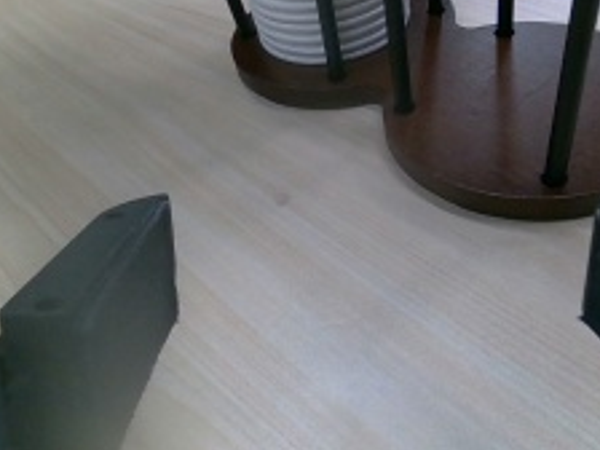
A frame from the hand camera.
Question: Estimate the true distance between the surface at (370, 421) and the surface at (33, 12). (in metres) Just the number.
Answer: 0.350

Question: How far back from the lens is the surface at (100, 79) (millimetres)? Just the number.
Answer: 302

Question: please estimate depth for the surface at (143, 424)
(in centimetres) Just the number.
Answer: 16.6

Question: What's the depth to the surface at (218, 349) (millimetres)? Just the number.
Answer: 177

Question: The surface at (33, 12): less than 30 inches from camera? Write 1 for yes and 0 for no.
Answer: 1

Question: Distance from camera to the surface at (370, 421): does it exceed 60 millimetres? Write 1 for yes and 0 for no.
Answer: 1

